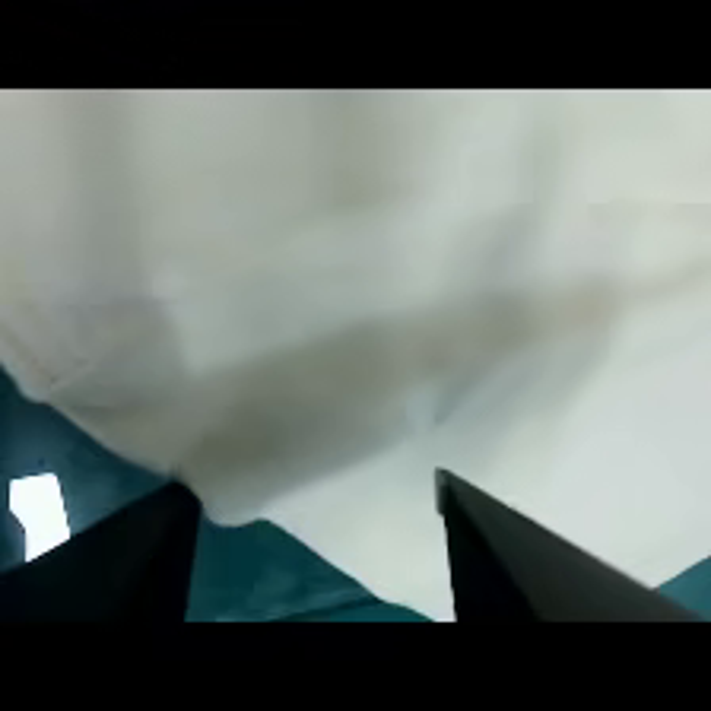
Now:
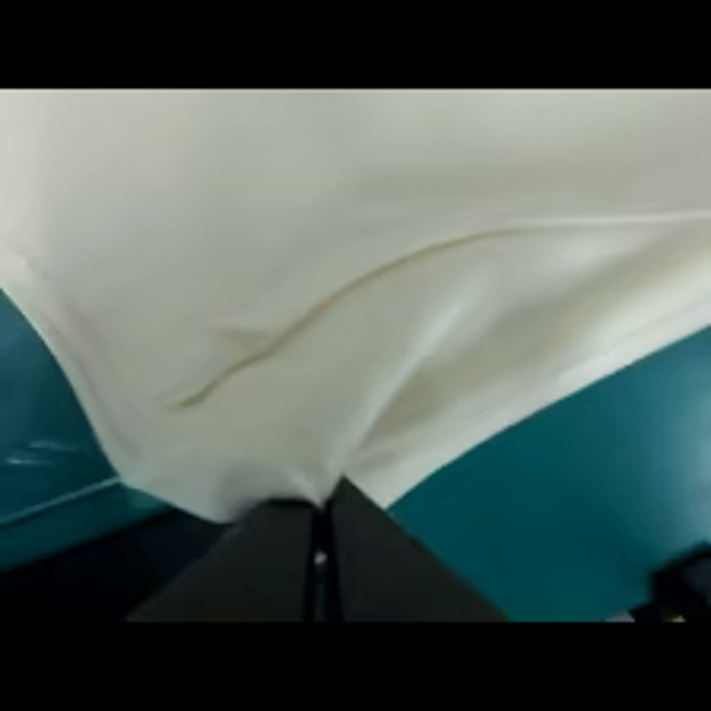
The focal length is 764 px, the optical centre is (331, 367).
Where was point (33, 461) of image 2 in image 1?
out of view
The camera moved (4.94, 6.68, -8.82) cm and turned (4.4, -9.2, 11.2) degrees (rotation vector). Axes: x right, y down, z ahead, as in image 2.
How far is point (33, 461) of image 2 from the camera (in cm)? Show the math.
Same point in image 1: out of view, so can't triangulate
Estimated depth ~ 25.2 cm
